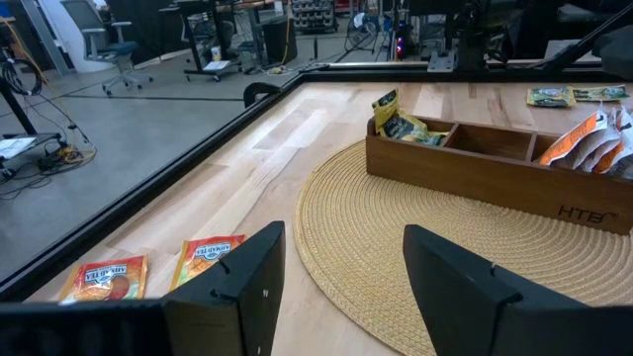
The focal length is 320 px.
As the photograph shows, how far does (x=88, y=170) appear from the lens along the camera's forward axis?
7.713ft

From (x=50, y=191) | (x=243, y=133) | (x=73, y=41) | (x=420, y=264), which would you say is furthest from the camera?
(x=73, y=41)

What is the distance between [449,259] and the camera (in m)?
0.079

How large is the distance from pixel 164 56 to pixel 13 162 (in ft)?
8.279

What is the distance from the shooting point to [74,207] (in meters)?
1.958

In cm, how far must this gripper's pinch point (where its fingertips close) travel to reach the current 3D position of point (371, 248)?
17.4

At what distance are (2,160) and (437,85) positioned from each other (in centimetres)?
311.7

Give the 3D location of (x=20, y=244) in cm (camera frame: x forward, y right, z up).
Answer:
(171.3, -161.5, -34.6)

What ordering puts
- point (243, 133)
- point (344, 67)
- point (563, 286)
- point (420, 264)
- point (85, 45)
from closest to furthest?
point (420, 264), point (563, 286), point (243, 133), point (344, 67), point (85, 45)

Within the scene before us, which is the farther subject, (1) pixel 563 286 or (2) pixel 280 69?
(2) pixel 280 69

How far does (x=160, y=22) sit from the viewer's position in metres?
4.169

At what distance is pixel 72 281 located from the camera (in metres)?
0.268

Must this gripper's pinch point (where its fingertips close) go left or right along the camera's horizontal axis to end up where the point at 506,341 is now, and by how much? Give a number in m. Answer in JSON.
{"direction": "right", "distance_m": 0.025}

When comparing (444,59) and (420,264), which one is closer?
(420,264)

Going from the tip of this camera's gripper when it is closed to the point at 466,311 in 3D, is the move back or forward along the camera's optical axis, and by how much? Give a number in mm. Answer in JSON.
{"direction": "back", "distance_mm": 38}

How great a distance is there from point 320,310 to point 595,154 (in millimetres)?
257

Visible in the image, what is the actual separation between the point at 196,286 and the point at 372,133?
31.7cm

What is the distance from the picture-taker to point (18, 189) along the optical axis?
2.254m

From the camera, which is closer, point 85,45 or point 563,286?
point 563,286

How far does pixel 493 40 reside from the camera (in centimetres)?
63.8

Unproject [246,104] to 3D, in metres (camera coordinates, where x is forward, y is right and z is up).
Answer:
(0.641, -0.145, 0.153)

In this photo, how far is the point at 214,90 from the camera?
12.000ft

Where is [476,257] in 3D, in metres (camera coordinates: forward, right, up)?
(0.080, 0.039, -0.019)

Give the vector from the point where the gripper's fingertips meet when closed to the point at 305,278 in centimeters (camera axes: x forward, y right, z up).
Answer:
(14.7, -2.1, -5.9)

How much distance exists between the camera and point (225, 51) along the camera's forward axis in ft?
13.231

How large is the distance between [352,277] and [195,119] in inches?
119.86

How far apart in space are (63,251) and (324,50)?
4395mm
